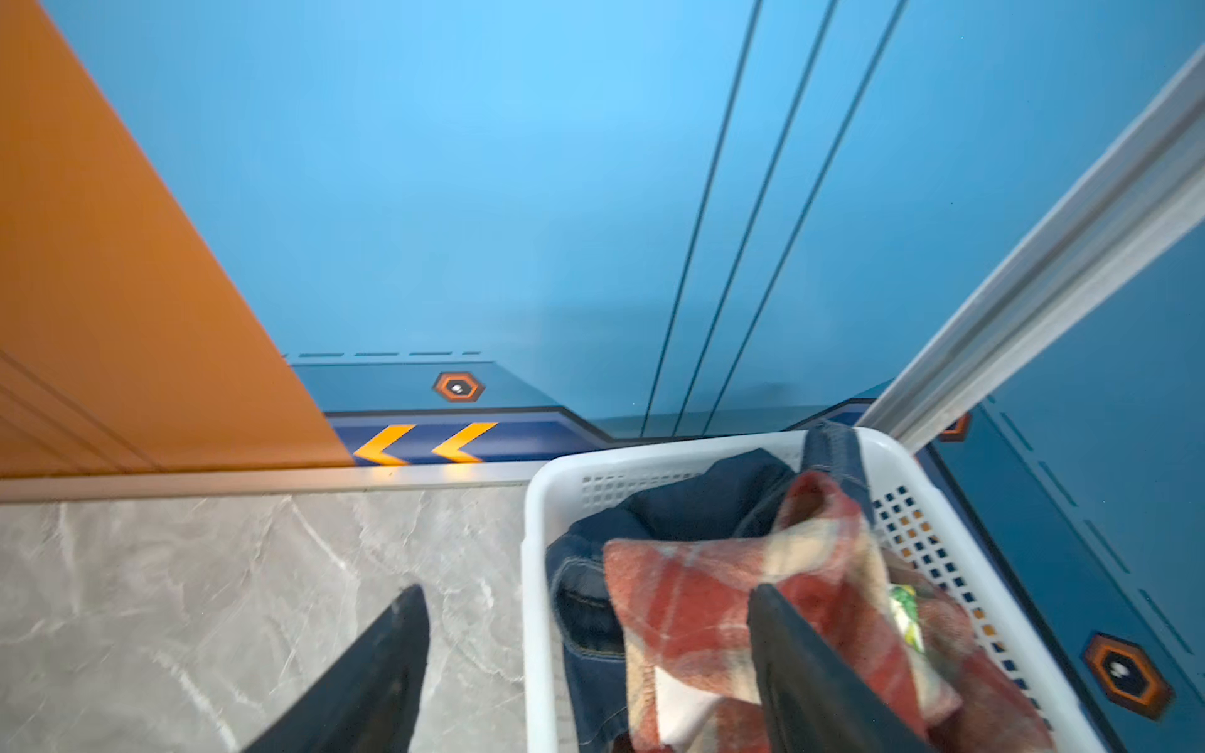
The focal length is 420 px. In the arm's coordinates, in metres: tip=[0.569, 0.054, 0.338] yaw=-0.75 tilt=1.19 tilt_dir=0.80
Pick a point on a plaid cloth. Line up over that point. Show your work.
Plaid cloth: pixel (680, 587)
Where the gripper would land: (563, 717)
Gap right in the picture ≈ 0.059 m
Gap up in the picture ≈ 0.042 m
Picture right, in the arm's axes = (cos(yaw), sin(yaw)) = (cos(-0.75), sin(-0.75)) = (0.732, -0.682)
Picture up, in the arm's axes = (-sin(yaw), cos(yaw)) = (0.682, 0.732)
Move = gap right · picture right + gap up · picture up = 0.059 · (0.732, -0.682) + 0.042 · (0.682, 0.732) = (0.072, -0.009) m
Goal = tip + move = (0.569, 0.054) + (0.072, -0.009) = (0.641, 0.045) m
Length of the move = √(0.072² + (-0.009)²) = 0.073 m
Lined up before moving (within 0.02 m)? 0.073 ≥ 0.02, so no
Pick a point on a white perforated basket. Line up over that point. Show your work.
White perforated basket: pixel (579, 484)
Where the gripper would land: (563, 717)
Gap right in the picture ≈ 0.009 m
Gap up in the picture ≈ 0.143 m
Picture right, in the arm's axes = (cos(yaw), sin(yaw)) = (cos(-0.75), sin(-0.75)) = (0.732, -0.682)
Picture up, in the arm's axes = (-sin(yaw), cos(yaw)) = (0.682, 0.732)
Move = gap right · picture right + gap up · picture up = 0.009 · (0.732, -0.682) + 0.143 · (0.682, 0.732) = (0.104, 0.099) m
Goal = tip + move = (0.569, 0.054) + (0.104, 0.099) = (0.673, 0.153) m
Length of the move = √(0.104² + 0.099²) = 0.144 m
Lined up before moving (within 0.02 m)? 0.144 ≥ 0.02, so no
